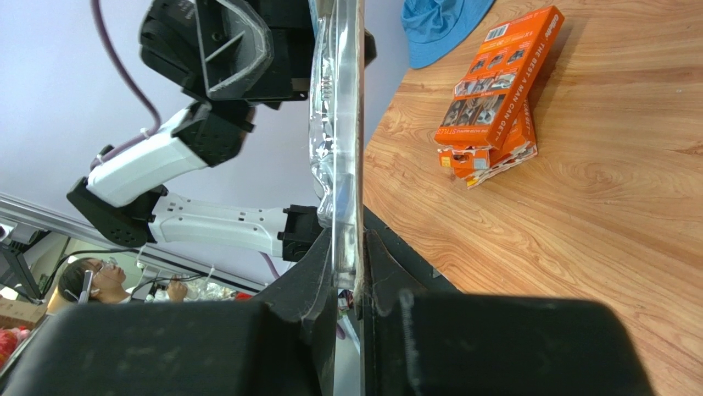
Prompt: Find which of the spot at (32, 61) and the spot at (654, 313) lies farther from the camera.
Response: The spot at (32, 61).

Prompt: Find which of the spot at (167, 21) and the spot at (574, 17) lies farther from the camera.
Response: The spot at (574, 17).

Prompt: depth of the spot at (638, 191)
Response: 283 mm.

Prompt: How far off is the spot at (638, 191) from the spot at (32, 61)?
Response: 932 mm.

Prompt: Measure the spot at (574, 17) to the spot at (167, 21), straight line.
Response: 448 mm.

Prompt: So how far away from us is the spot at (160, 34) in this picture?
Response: 298 mm.

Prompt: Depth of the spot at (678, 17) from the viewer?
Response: 315 mm.

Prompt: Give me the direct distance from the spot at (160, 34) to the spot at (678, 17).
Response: 455 mm.

